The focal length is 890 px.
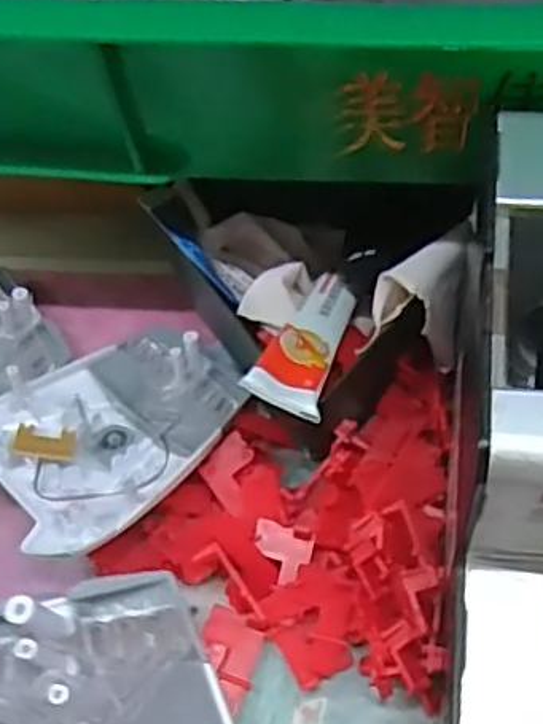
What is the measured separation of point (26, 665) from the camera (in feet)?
0.698

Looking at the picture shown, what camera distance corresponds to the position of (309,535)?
0.337 m

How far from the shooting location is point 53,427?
1.280 feet

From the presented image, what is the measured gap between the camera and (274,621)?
32.9 centimetres

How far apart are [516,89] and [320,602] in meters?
0.190

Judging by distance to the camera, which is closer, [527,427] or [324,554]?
[527,427]

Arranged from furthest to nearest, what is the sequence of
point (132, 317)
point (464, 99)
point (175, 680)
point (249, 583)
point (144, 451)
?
point (132, 317) → point (144, 451) → point (249, 583) → point (464, 99) → point (175, 680)

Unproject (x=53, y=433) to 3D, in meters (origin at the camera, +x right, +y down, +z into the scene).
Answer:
(-0.094, 0.031, 0.389)

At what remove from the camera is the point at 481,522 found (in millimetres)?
259

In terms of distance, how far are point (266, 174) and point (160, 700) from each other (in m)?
0.229

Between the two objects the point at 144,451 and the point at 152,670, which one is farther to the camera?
the point at 144,451

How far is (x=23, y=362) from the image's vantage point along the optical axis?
0.409 metres

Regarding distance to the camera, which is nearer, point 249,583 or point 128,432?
point 249,583

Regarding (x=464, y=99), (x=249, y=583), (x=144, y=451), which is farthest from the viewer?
(x=144, y=451)

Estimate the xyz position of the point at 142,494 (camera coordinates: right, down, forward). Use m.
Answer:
(-0.049, 0.051, 0.340)

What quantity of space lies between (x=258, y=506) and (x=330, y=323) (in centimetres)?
7.7

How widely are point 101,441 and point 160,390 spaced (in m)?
0.033

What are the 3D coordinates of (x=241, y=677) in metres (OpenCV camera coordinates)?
(-0.011, 0.118, 0.328)

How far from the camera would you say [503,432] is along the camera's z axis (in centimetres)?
21.5

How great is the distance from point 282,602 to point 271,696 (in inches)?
1.38

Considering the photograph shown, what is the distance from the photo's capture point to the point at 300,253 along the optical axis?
386 mm

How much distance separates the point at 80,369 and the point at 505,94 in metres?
0.218

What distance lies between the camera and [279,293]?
0.363 meters
